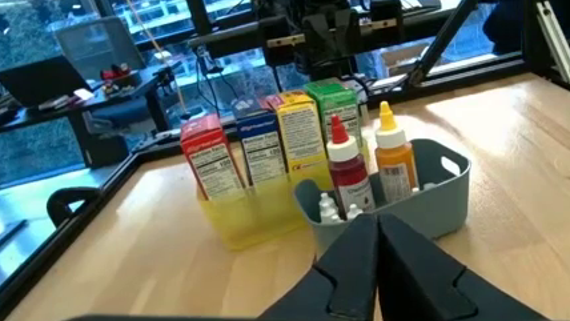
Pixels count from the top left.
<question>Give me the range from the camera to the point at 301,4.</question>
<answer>64.4 centimeters</answer>
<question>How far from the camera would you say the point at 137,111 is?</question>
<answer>305.2 centimeters</answer>
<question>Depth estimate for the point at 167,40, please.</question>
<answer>360.5 centimeters</answer>
